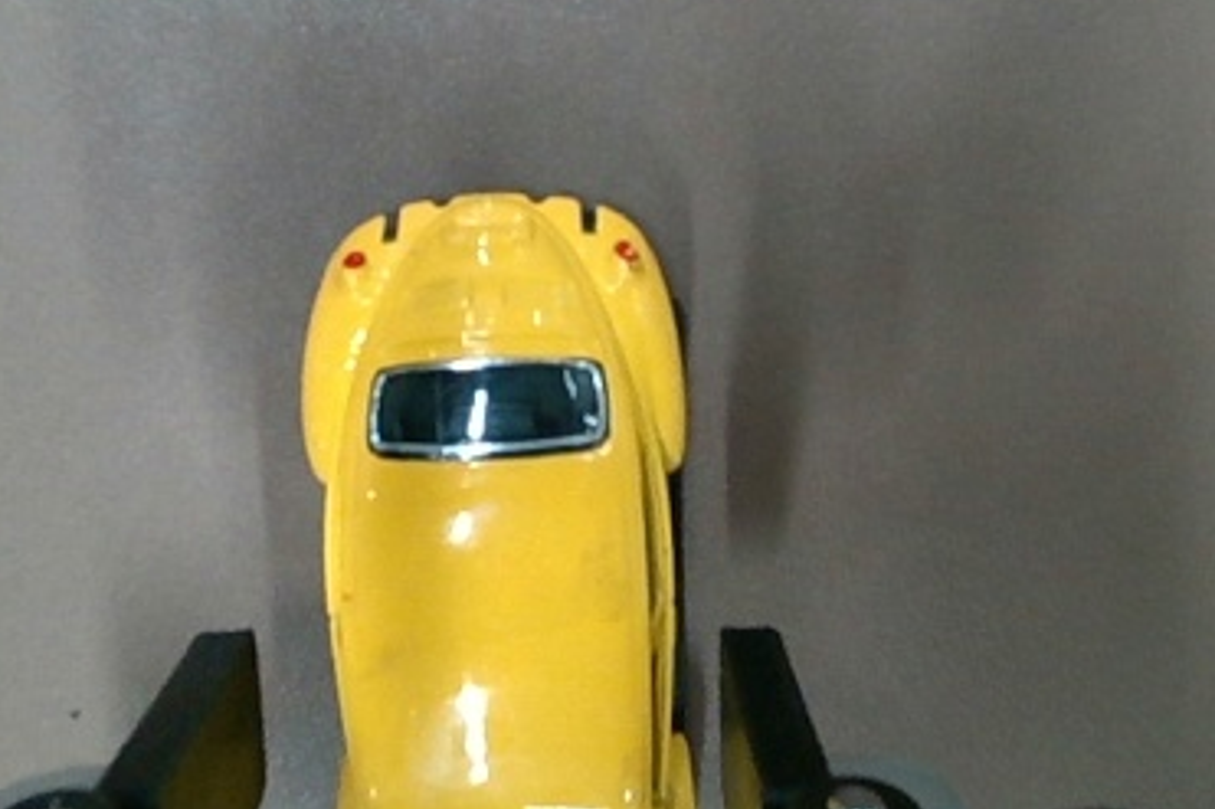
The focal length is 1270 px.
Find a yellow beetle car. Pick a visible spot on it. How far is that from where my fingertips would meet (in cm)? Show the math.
Where the fingertips would meet: pixel (491, 679), depth ≈ 16.4 cm
Yellow beetle car: pixel (496, 411), depth ≈ 14.6 cm
Forward = object depth - fingertip depth = 14.6 - 16.4 = -1.8 cm
Right of the fingertips ≈ 0.2 cm
Down from the fingertips ≈ -3.8 cm
Straight-line distance = sqrt(forward^2 + right^2 + down^2) = sqrt((-1.8)^2 + 0.2^2 + (-3.8)^2) = 4.2 cm
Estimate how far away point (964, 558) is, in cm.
18.0
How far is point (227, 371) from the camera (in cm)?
17.5
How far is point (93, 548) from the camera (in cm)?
17.7
